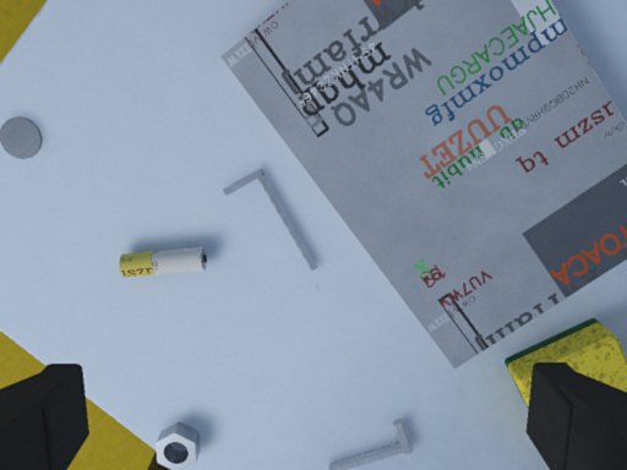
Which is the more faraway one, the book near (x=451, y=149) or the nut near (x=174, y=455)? the nut
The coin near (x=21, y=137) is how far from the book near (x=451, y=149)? 25cm
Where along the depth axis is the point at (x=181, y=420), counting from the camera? 39cm
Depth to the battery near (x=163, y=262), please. 35cm
